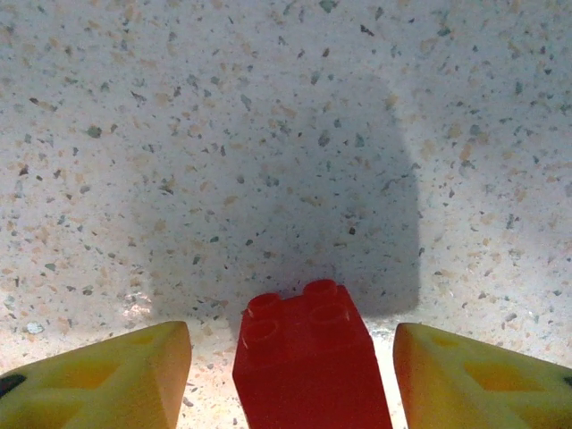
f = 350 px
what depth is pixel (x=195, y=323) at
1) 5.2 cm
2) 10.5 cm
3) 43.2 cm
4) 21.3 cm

2) 10.5 cm

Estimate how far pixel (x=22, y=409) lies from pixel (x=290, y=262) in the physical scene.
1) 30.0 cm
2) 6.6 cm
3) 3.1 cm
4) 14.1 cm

2) 6.6 cm

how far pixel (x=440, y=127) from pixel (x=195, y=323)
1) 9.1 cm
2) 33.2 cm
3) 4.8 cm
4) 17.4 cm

1) 9.1 cm

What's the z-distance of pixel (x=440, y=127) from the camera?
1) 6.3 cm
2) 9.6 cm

2) 9.6 cm

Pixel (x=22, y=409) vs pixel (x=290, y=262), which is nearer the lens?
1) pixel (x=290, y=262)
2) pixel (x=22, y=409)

2) pixel (x=22, y=409)

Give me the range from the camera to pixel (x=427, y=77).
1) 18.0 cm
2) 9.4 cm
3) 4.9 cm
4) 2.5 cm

2) 9.4 cm

